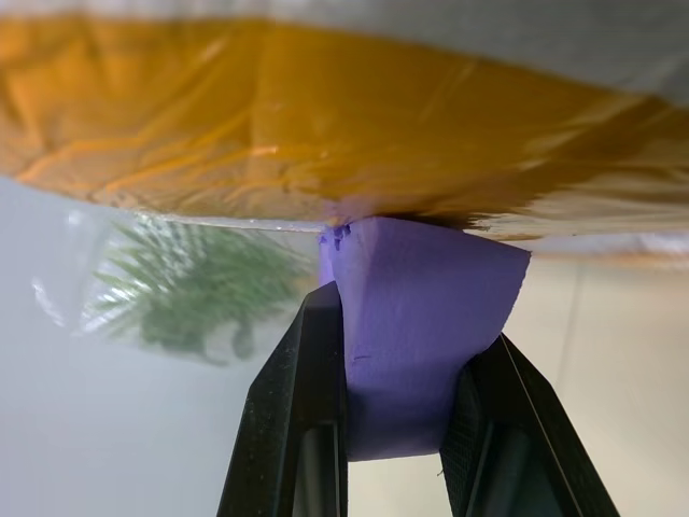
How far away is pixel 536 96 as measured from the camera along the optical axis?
0.040 metres

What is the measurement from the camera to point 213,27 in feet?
0.113

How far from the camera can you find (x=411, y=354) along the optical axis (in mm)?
65

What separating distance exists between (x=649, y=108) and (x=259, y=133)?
40 millimetres

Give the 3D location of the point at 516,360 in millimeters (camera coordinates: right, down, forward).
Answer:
(29, 17, 70)

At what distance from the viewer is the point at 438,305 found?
6.2cm

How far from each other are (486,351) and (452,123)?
4.1 cm

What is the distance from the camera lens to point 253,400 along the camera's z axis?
2.40 inches

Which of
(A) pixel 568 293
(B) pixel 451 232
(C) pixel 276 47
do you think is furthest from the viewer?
(A) pixel 568 293

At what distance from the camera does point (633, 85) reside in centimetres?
3.9

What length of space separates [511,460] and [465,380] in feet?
0.042

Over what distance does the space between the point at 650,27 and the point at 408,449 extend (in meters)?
0.067

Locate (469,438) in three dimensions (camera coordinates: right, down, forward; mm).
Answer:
(19, 27, 64)

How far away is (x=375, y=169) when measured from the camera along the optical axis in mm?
54

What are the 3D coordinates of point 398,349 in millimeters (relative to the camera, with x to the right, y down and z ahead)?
(8, 13, 64)

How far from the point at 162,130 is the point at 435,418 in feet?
0.194

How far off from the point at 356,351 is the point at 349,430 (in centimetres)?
1.5

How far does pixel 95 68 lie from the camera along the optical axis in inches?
1.50

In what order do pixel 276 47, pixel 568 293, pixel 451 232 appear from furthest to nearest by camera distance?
pixel 568 293, pixel 451 232, pixel 276 47

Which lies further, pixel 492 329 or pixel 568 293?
pixel 568 293

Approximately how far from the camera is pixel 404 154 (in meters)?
0.050

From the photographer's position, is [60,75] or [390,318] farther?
[390,318]
